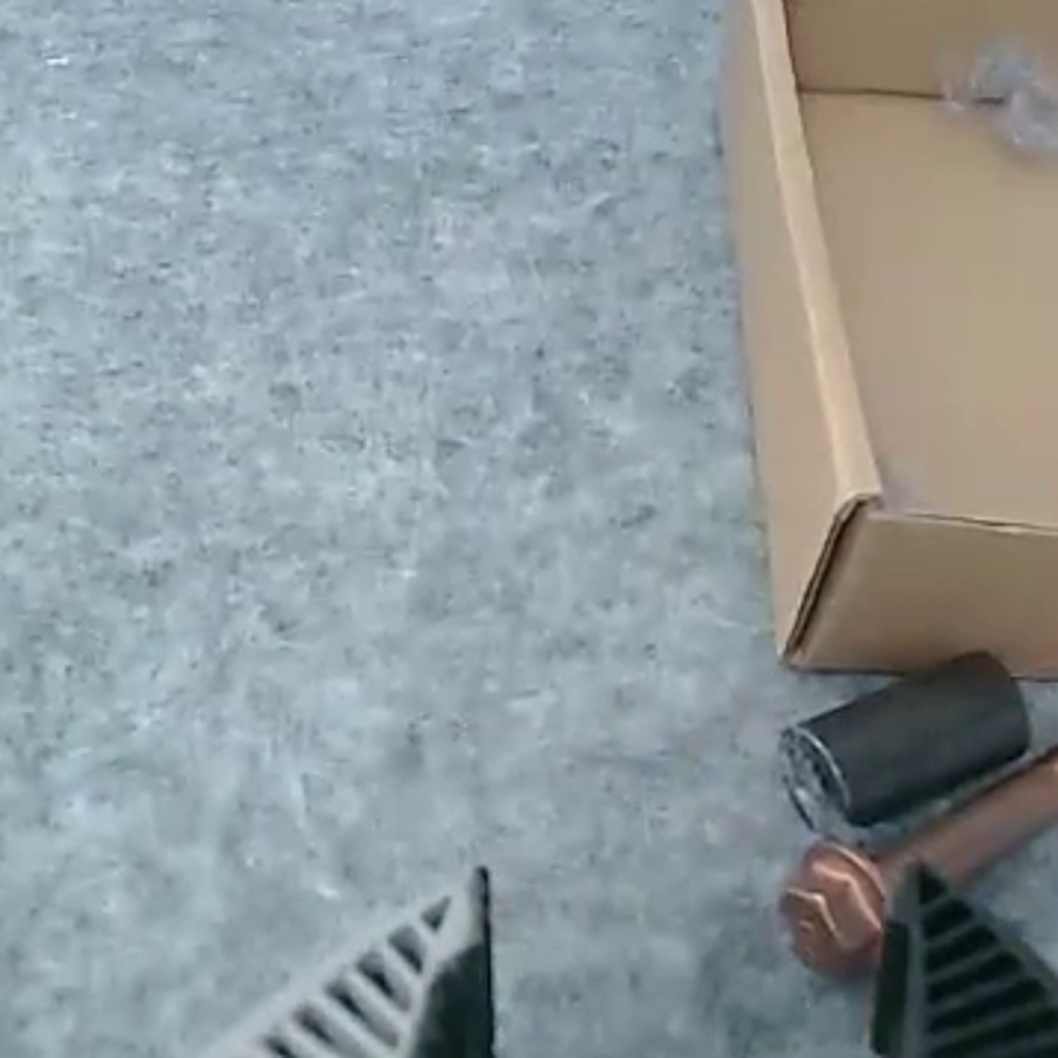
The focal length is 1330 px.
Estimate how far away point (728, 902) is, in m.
0.178
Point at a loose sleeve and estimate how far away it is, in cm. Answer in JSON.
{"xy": [905, 734], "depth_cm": 17.8}
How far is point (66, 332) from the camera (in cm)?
21.3
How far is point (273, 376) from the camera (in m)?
0.213
